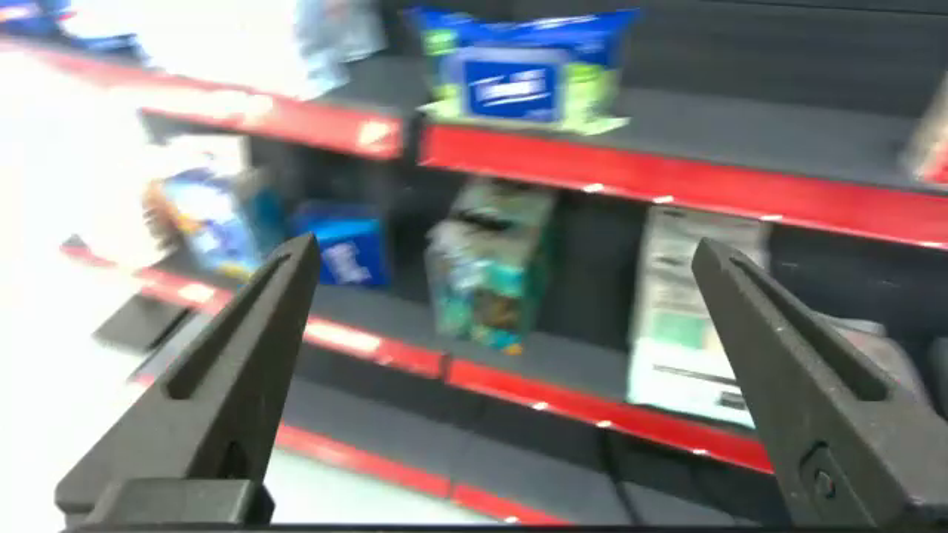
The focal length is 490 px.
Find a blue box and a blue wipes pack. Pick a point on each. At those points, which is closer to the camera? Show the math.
Blue box: pixel (344, 224), depth ≈ 78.1 cm
Blue wipes pack: pixel (519, 73), depth ≈ 43.1 cm
Depths: 43.1 < 78.1
Closer to the camera: blue wipes pack
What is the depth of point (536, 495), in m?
0.94
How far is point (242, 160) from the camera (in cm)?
78.3
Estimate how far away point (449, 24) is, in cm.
43.0
